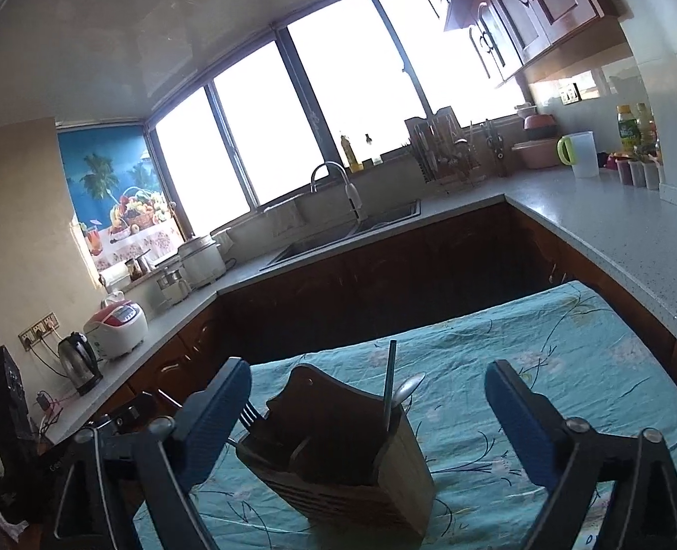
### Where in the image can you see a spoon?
(409, 389)

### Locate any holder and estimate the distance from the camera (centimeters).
(354, 476), 19.3 centimeters

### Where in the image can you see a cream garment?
Cream garment not found.

